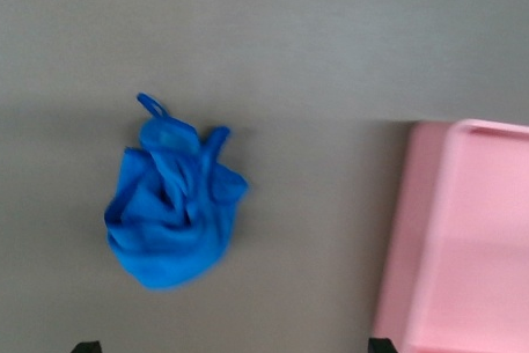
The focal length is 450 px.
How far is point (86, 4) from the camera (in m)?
0.364
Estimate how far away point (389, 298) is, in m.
0.398
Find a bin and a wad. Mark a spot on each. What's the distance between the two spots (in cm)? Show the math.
Bin: pixel (518, 265), depth ≈ 41.7 cm
Wad: pixel (170, 207), depth ≈ 37.3 cm
Difference across the image ≈ 32.0 cm
Depth difference = 41.7 - 37.3 = 4.4 cm
Total distance = √(difference across the image² + depth difference²) = √(32.0² + 4.4²) = 32.3 cm
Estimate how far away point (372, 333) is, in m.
0.434
